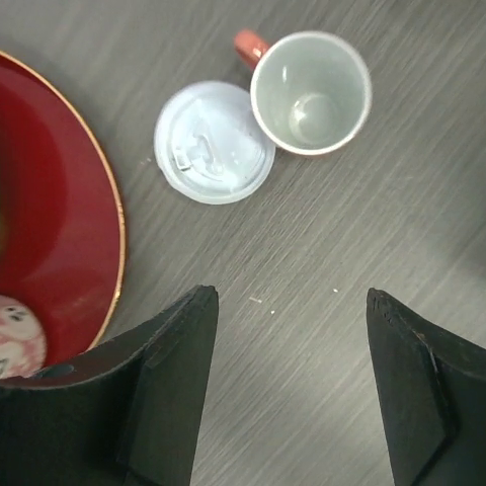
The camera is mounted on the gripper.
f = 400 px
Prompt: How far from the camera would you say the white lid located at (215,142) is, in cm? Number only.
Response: 31.2

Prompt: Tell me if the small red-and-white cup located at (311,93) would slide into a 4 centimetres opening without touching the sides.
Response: no

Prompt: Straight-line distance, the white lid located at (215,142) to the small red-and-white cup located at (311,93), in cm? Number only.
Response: 8.3

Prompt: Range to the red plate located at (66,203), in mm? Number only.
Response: 328

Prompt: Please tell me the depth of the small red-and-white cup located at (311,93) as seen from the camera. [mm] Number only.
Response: 303

